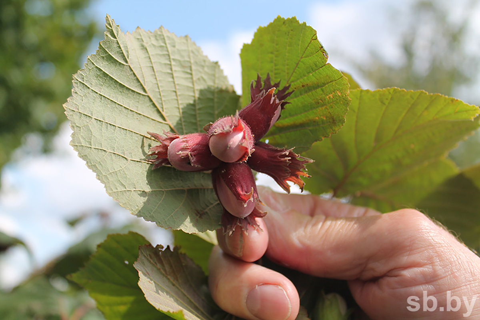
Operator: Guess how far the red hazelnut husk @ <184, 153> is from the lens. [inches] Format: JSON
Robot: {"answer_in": 6.0}
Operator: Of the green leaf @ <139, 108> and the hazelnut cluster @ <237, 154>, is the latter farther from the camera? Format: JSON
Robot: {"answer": false}
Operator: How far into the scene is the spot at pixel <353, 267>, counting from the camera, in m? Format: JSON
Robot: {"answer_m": 0.200}
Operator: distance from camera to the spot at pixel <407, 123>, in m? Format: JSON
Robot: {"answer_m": 0.212}
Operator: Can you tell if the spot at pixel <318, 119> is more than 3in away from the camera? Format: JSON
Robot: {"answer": true}
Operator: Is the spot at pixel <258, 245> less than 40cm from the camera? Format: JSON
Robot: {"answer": true}
